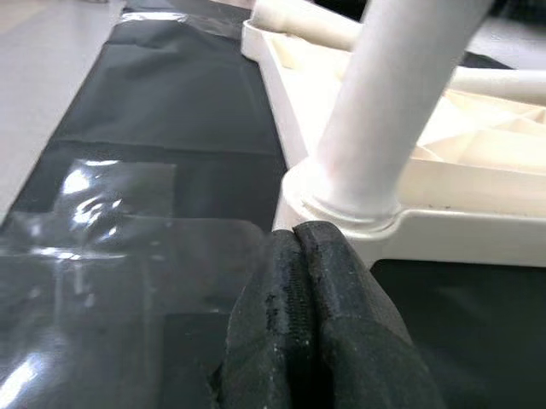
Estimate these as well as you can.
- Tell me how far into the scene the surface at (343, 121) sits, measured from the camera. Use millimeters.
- about 141 millimeters
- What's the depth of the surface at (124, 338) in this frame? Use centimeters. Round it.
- about 13 centimeters
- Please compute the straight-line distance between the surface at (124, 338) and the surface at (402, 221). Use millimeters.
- about 136 millimeters
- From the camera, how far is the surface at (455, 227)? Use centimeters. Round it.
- about 18 centimeters
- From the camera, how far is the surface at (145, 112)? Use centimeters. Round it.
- about 28 centimeters
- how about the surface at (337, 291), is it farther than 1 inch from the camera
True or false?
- true
